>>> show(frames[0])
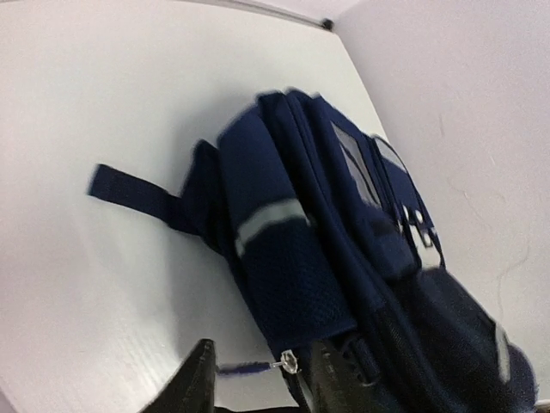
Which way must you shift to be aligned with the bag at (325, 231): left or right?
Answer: Easy: right.
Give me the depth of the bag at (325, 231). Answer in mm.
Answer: That's 169 mm.
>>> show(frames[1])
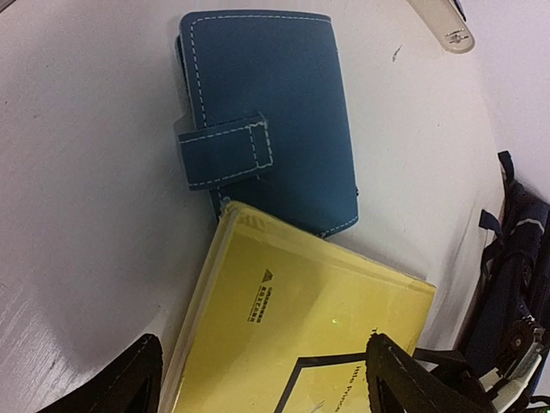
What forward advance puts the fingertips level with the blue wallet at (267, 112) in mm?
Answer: Approximately 53 mm.
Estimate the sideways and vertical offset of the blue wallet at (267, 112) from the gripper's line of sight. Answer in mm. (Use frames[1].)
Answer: About 1 mm to the left and 70 mm up.
